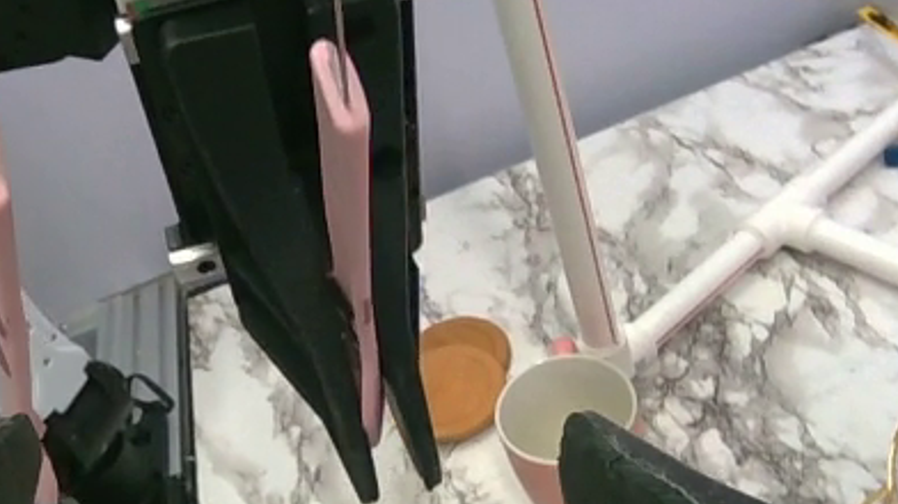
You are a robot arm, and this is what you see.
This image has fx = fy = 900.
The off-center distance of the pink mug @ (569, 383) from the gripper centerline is 15.6 centimetres to the right.
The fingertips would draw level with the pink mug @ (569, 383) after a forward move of 24.6 centimetres.
